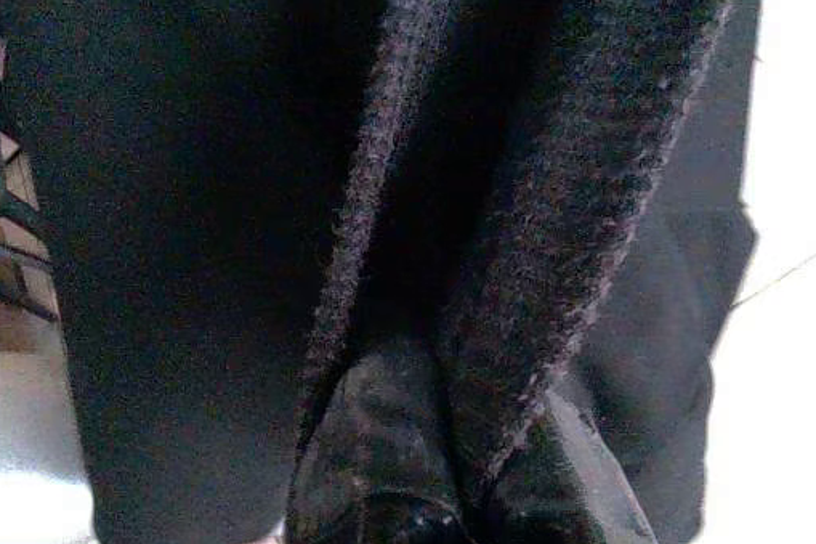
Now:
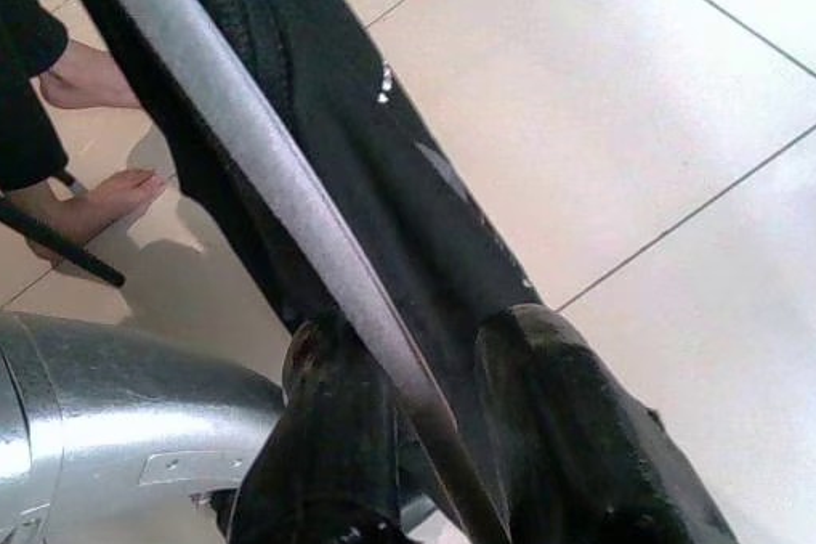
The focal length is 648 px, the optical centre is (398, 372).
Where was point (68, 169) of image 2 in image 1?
hidden
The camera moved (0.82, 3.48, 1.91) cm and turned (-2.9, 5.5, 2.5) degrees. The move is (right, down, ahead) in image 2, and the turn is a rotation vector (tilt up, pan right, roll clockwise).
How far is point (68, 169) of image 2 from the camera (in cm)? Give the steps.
Same point in image 1: hidden, so can't triangulate
Estimated depth ≈ 109.2 cm
